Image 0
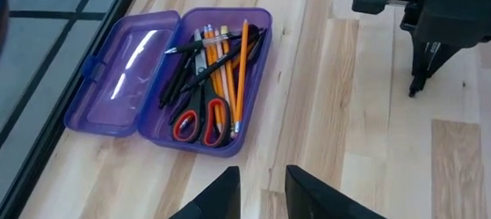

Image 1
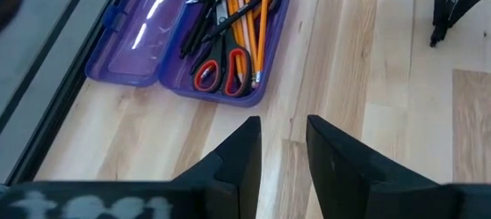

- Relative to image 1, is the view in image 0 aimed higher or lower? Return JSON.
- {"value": "higher"}
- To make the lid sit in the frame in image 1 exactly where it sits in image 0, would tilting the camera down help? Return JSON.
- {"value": "no"}
